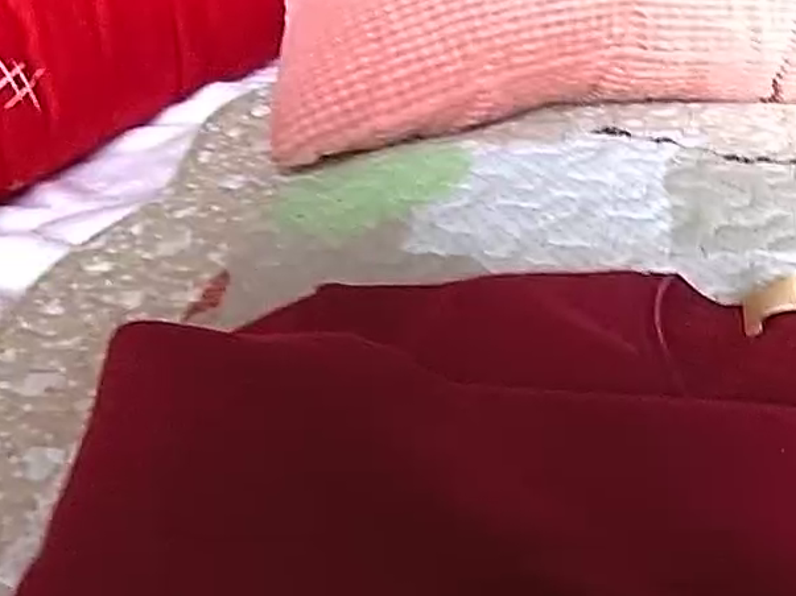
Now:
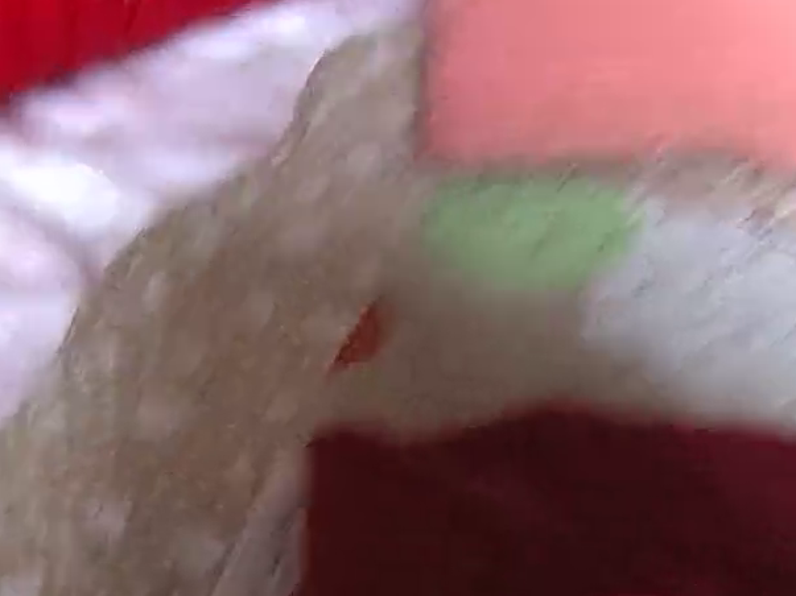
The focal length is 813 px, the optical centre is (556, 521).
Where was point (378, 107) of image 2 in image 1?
[252, 141]
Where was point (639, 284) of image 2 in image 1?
[471, 197]
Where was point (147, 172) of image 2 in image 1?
[70, 235]
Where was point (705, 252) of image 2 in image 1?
[544, 162]
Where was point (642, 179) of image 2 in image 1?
[483, 128]
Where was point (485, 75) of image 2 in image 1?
[310, 78]
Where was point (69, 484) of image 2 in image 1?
out of view
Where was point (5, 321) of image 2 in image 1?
out of view
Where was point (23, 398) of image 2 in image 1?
out of view
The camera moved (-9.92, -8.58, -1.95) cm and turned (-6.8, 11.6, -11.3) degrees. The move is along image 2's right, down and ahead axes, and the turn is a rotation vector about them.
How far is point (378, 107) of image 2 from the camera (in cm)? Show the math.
In image 1: (252, 141)
Lens distortion: too large to triangulate
Estimated depth: about 32.2 cm
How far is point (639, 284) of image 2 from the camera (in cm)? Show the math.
In image 1: (471, 197)
Lens distortion: too large to triangulate
Estimated depth: about 30.4 cm
